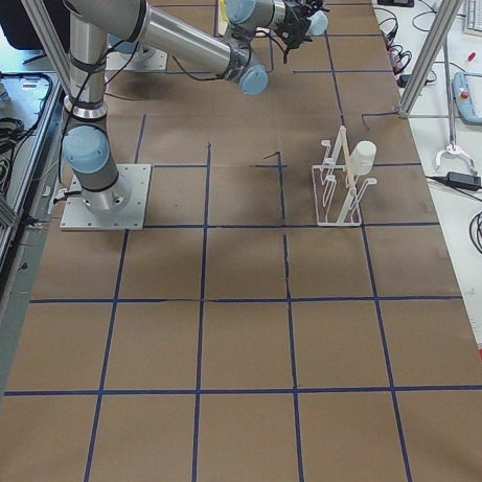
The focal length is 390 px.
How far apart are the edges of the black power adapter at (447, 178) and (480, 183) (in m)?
0.11
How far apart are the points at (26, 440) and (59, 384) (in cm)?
13.3
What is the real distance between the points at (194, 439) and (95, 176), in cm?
72.7
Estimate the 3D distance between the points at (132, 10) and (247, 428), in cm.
93.5
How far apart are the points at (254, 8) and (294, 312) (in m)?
0.78
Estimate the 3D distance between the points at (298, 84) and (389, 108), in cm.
35.4
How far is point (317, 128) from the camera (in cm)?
138.6
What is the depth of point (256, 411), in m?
0.93
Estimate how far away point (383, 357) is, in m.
0.98
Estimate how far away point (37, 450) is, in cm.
88.6
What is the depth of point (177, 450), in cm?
88.6
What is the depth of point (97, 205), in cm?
117.2
